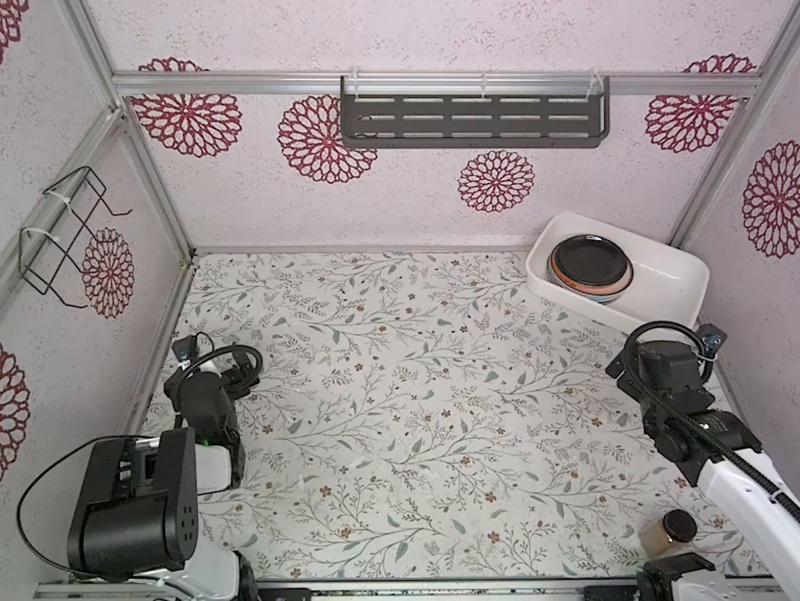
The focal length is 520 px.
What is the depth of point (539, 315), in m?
1.124
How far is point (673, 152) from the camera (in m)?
1.102
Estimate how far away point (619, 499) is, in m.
0.871
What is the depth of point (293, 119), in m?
1.030
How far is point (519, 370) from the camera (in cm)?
103.2
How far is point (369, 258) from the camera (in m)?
1.230
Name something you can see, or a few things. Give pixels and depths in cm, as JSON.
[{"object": "orange plastic plate", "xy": [627, 276], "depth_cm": 111.9}, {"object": "black plastic plate", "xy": [590, 259], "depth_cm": 113.9}]
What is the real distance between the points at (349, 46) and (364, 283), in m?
0.490
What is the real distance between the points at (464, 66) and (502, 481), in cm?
74.6
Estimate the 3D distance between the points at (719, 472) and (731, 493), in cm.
2.2
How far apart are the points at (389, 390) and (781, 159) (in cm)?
84.1
